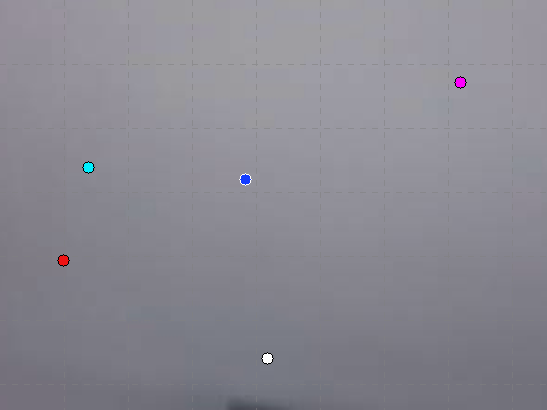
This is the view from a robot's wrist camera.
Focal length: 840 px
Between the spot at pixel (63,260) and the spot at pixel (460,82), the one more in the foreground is the spot at pixel (460,82).
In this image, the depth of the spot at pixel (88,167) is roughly 98.3 cm.
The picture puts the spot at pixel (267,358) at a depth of 102.7 cm.
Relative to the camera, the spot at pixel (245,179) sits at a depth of 90.3 cm.
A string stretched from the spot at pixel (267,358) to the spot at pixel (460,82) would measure 44.2 cm.
